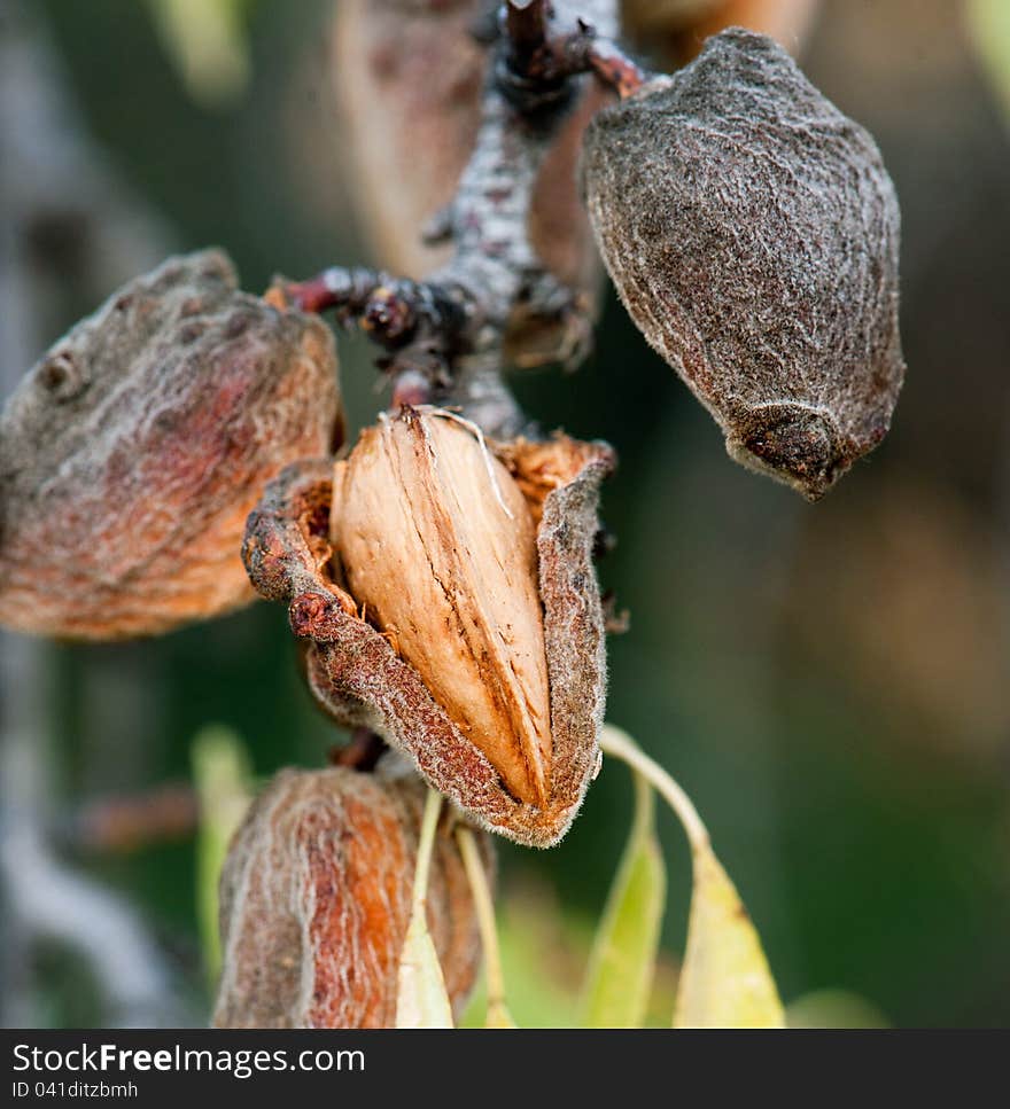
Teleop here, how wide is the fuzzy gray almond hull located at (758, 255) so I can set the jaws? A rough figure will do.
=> around 1 in
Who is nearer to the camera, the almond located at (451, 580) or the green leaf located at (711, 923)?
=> the almond
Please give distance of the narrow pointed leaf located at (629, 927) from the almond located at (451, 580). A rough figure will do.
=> around 2 in
